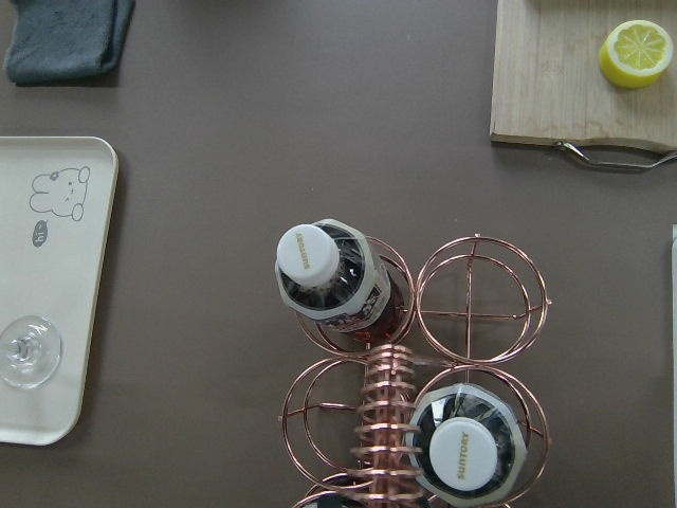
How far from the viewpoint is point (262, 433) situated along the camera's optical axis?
0.448 m

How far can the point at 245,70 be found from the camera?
53.1cm

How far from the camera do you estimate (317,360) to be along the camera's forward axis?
1.501 ft

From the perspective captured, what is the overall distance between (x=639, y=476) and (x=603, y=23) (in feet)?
1.388

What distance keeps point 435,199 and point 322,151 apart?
0.407ft

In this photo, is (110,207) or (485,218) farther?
(110,207)

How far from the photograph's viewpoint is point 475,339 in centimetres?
44.6

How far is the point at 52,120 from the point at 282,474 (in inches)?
17.66

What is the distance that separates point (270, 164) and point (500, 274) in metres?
0.251

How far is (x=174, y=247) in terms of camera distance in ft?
1.626

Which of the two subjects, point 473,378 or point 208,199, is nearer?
point 473,378

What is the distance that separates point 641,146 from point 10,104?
665 mm

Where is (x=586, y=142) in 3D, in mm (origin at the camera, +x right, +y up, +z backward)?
(234, 108, -464)

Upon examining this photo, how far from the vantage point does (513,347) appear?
1.434 ft

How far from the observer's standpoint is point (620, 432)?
1.370 feet

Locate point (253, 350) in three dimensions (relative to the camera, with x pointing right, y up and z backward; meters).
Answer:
(-0.081, -0.089, -0.465)

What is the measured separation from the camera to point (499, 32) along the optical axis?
0.499 m

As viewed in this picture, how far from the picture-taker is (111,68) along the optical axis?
1.788ft

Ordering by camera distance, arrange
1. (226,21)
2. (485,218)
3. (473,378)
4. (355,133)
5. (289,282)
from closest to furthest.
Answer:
(289,282) → (473,378) → (485,218) → (355,133) → (226,21)

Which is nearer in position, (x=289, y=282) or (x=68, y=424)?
(x=289, y=282)

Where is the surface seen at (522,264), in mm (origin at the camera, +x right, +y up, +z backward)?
(169, -7, -456)

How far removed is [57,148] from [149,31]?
0.166 meters

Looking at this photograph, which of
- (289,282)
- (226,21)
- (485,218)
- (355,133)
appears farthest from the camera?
(226,21)
